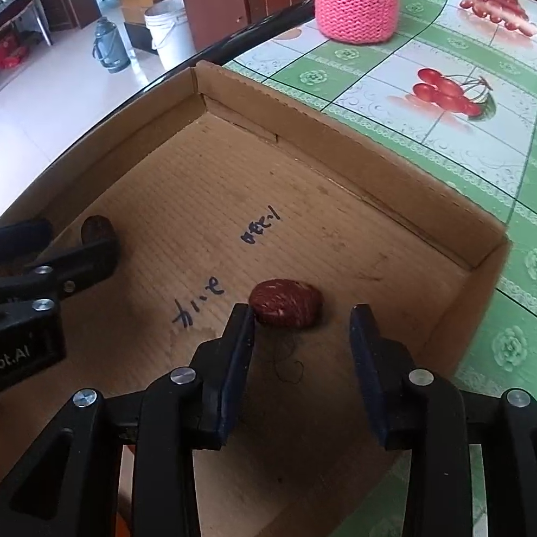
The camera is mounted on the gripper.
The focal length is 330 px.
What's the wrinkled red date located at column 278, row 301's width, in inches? 0.7 in
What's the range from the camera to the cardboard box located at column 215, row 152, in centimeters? 19.0 cm
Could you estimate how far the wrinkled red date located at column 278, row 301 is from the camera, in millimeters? 122 mm
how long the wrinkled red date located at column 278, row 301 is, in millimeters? 28 mm
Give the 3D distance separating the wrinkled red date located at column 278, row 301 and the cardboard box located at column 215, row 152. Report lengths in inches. 4.2 in
